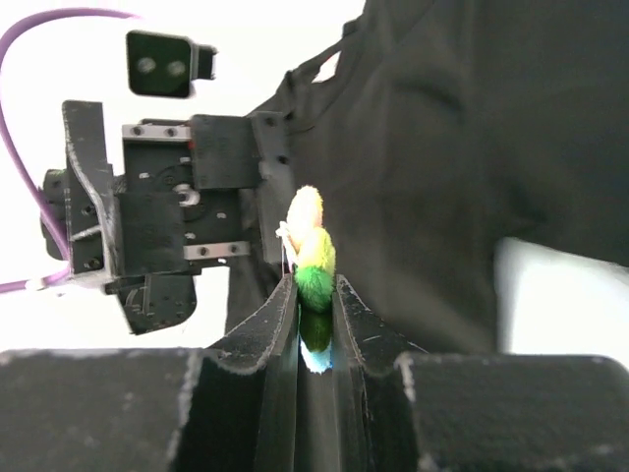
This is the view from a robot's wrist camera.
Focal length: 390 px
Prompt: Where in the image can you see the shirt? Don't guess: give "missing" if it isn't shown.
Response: (x=452, y=147)

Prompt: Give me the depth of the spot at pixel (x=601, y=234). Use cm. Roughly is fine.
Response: 15 cm

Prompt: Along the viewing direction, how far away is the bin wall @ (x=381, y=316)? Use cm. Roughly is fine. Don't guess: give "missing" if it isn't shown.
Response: missing

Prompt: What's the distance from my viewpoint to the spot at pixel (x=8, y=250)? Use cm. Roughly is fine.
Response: 60 cm

